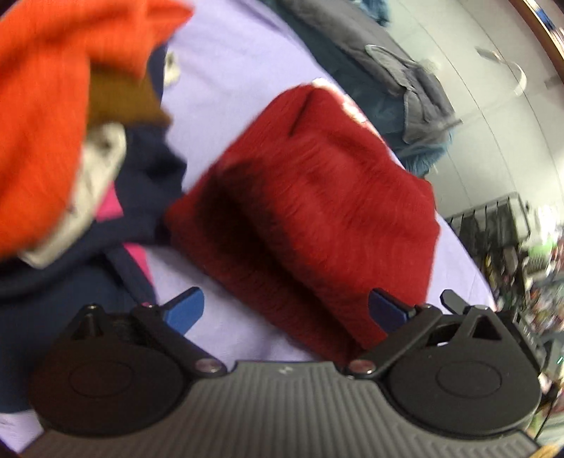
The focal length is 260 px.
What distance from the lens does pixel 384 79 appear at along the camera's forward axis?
633 millimetres

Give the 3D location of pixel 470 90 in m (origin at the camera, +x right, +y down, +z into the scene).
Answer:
(0.959, -0.714, 0.984)

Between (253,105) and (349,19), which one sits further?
(349,19)

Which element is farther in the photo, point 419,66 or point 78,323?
point 419,66

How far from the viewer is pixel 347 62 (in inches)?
26.85

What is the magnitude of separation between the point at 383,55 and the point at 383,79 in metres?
0.087

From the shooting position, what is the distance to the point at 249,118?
0.907 ft

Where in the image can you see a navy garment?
(53, 282)

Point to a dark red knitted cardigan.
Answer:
[317, 197]

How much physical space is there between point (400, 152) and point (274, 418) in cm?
90.0

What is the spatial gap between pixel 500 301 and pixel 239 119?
3.936 feet

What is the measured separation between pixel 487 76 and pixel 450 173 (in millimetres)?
617

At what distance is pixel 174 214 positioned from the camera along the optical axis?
16.3 centimetres

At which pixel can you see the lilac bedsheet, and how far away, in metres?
(229, 70), 0.278 metres

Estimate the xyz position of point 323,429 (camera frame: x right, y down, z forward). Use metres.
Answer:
(0.007, 0.040, 0.041)

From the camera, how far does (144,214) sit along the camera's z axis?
159mm

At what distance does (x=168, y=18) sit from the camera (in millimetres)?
190

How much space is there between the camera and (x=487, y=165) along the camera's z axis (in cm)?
109.6

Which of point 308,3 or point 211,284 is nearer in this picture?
point 211,284

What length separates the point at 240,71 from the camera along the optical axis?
28.9 centimetres

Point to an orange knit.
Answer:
(42, 105)
